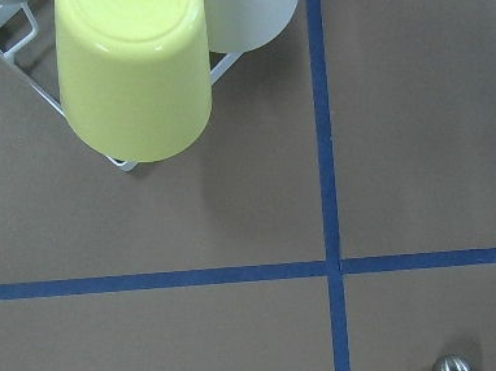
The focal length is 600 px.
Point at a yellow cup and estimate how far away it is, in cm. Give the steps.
Position in the image: (133, 49)
Endpoints: (58, 61), (208, 57)
Size in pixels = √((208 − 58)² + (61 − 57)²) = 150 px
Real size ≈ 6.3 cm
Depth = focal length × real size / size in pixels = 600 × 6.3 / 150 = 25.2 cm
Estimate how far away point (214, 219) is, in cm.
38.6
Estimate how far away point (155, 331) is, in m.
0.381
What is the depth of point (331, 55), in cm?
39.4
